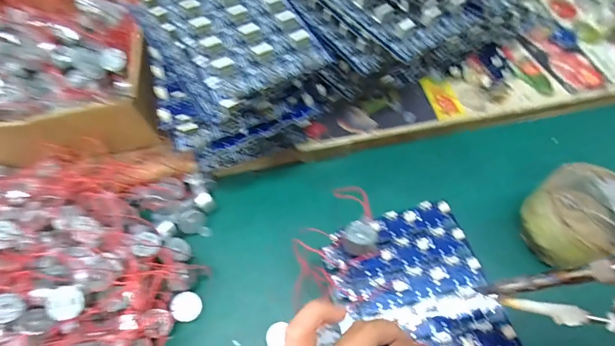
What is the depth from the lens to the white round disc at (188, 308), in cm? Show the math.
Opposite edges: (169, 306), (203, 306)
Physical size parallel to the image plane ≈ 2.8 cm
Size in pixels = 203 - 169 = 34 px
Focal length ≈ 350 px
Distance = focal length * physical size / size in pixels = 350 * 2.8 / 34 = 28.8 cm
